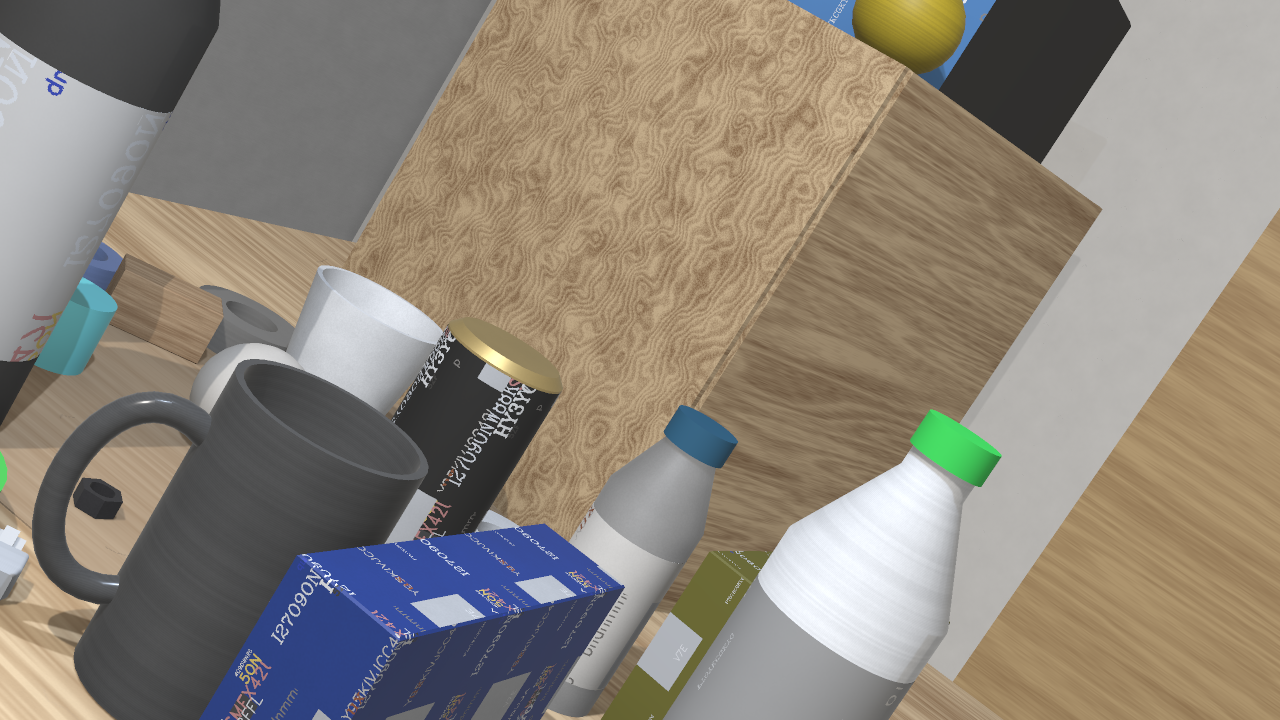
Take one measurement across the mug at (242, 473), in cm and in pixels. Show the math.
Actual size ≈ 10.9 cm
Endpoints: (94, 614), (336, 385)
Size in the image = √((336 − 94)² + (614 − 385)²) = 333 px
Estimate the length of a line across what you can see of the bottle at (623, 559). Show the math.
Actual size ≈ 4.7 cm
Endpoints: (577, 530), (668, 588)
Size in the image = √((668 − 577)² + (588 − 530)²) = 108 px
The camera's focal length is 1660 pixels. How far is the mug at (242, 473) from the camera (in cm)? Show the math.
Distance = focal length × actual size ÷ size in the image = 1660 × 10.9 ÷ 333 = 54.3 cm
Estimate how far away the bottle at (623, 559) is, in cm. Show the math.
Distance = focal length × actual size ÷ size in the image = 1660 × 4.7 ÷ 108 = 72.2 cm
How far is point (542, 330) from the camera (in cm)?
94.0
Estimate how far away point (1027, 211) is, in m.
0.942
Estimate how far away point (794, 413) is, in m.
0.909
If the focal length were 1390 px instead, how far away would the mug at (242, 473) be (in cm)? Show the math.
Distance = focal length × actual size ÷ size in the image = 1390 × 10.9 ÷ 333 = 45.5 cm
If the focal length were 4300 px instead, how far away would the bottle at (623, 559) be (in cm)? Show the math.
Distance = focal length × actual size ÷ size in the image = 4300 × 4.7 ÷ 108 = 187.1 cm
